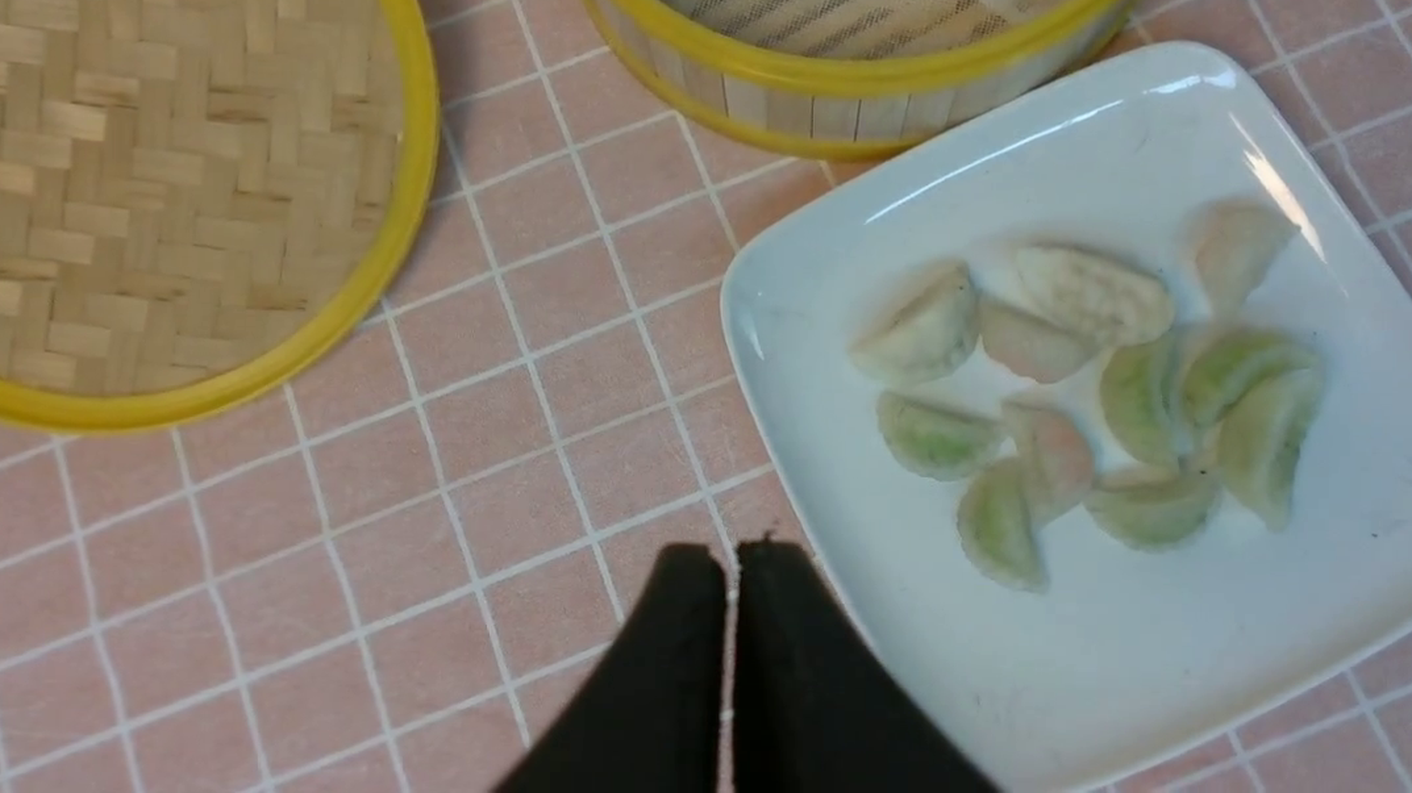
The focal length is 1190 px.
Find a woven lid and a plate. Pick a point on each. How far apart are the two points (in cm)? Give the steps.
Woven lid: pixel (133, 91), depth ≈ 49.3 cm
Plate: pixel (1081, 679), depth ≈ 42.8 cm
Difference across the image ≈ 43.3 cm
Depth difference = 49.3 - 42.8 = 6.5 cm
Distance = sqrt(difference across the image^2 + depth difference^2) = sqrt(43.3^2 + 6.5^2) = 43.8 cm
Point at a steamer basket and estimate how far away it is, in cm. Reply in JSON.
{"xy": [840, 111], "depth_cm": 45.6}
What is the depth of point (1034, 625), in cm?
43.4
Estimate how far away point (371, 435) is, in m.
0.475
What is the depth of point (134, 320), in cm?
48.3
